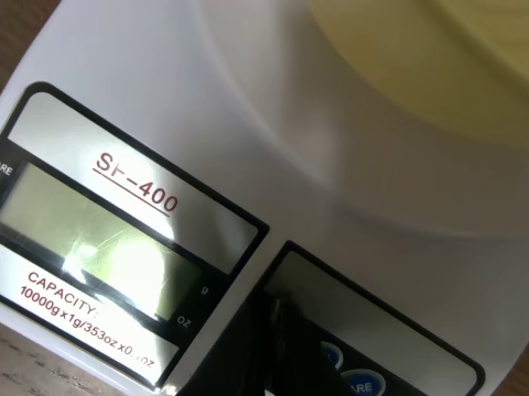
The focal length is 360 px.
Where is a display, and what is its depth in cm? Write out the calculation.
Pixel: (104, 238)
Opposite edges: (6, 195), (180, 302)
Span in pixels = sqrt((180 - 6)^2 + (302 - 195)^2) = 204 px
Actual span ≈ 5.1 cm
Distance = focal length * actual span / span in pixels = 360 * 5.1 / 204 = 9.0 cm
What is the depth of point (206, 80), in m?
0.086
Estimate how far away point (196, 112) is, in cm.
8.7
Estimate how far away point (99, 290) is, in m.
0.092
